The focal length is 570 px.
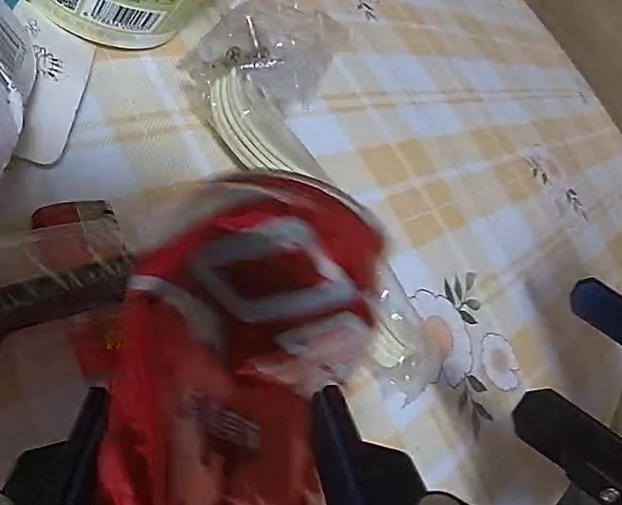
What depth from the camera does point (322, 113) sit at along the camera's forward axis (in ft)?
0.748

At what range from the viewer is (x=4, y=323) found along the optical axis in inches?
4.03

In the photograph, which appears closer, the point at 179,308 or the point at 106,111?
the point at 179,308

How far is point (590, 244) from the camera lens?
1.104 feet

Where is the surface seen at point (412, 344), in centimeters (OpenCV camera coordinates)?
(3.6, 3.2, 19.4)

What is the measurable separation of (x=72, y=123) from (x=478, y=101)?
10.21 inches

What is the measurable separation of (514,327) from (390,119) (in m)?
0.108

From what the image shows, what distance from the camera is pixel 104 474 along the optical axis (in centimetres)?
8.2

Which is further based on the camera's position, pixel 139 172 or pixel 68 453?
pixel 139 172

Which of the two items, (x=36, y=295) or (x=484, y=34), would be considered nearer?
(x=36, y=295)

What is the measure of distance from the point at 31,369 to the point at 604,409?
0.267m

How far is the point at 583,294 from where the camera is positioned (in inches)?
9.26

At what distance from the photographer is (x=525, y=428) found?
15.4 cm

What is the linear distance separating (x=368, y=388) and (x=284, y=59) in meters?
0.136

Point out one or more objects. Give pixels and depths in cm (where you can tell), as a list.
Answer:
- crushed red cola can (242, 378): 9.2 cm
- crumpled clear wrapper (262, 51)

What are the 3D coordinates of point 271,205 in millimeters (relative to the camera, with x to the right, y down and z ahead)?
(-7, -9, 103)

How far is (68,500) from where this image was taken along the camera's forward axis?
0.234ft

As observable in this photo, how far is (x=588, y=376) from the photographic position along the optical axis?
26.3cm
